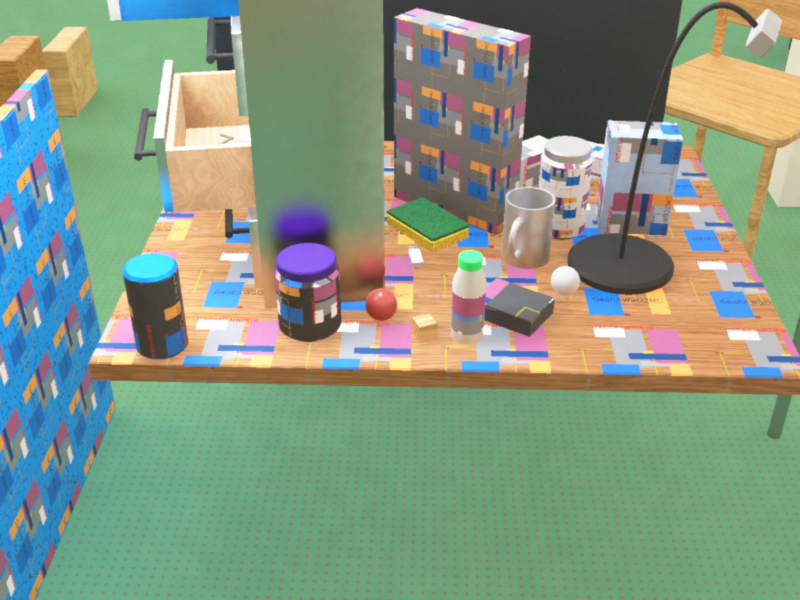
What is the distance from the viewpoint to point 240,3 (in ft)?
3.67

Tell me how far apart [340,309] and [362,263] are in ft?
0.25

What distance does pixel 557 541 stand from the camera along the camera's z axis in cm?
186.9

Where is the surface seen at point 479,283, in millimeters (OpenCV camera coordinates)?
(99, -21, 1235)

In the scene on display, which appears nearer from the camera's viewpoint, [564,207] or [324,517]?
[564,207]

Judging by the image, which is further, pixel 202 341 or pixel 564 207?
pixel 564 207

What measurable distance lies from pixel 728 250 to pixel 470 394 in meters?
0.87

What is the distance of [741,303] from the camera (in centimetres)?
136.2

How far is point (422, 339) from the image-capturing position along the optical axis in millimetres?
1280

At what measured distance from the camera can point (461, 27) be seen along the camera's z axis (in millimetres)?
1417

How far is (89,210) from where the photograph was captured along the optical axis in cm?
295.6

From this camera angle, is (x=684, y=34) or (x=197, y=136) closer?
(x=684, y=34)

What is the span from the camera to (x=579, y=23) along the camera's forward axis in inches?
76.88

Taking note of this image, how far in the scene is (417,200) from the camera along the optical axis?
155.9cm

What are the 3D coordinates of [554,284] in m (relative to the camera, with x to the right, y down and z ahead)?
(0.212, -0.021, 1.362)

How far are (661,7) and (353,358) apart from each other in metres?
1.09

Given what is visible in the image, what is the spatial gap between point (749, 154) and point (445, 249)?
7.079ft
